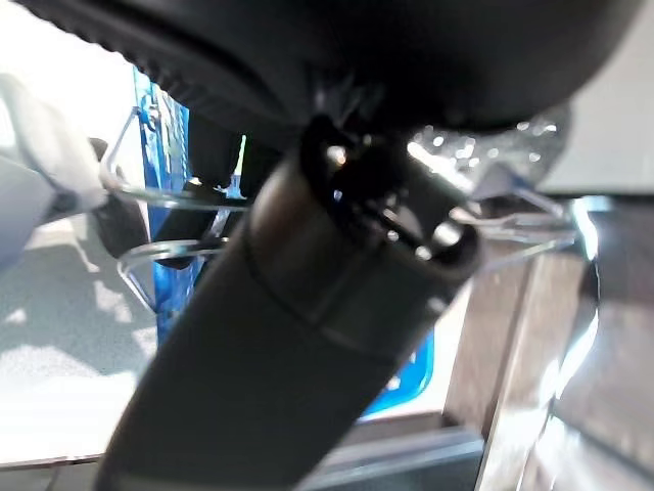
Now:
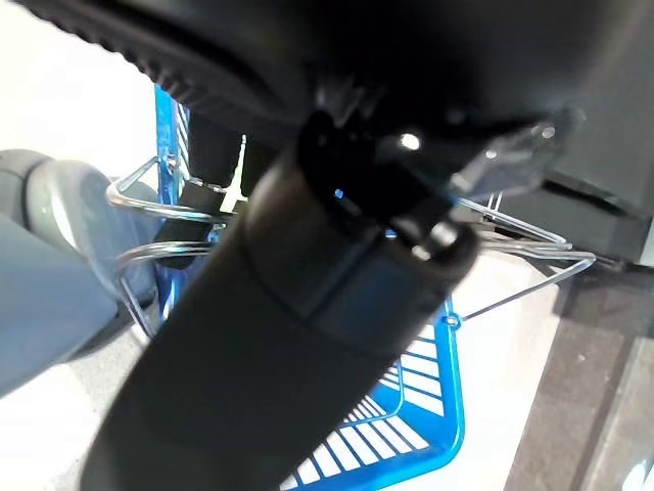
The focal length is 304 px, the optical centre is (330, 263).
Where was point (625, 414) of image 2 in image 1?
[533, 317]
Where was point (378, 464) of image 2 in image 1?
hidden
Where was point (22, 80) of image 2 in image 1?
out of view
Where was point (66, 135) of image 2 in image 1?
out of view
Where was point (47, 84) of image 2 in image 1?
out of view
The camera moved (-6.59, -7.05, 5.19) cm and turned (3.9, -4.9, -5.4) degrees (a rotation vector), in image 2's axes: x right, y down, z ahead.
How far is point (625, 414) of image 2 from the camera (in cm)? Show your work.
Same point in image 1: (533, 317)
Lens distortion: too large to triangulate
Depth by eye: about 50.8 cm
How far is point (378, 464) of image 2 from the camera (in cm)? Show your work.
Same point in image 1: hidden, so can't triangulate
Depth by eye: about 26.7 cm
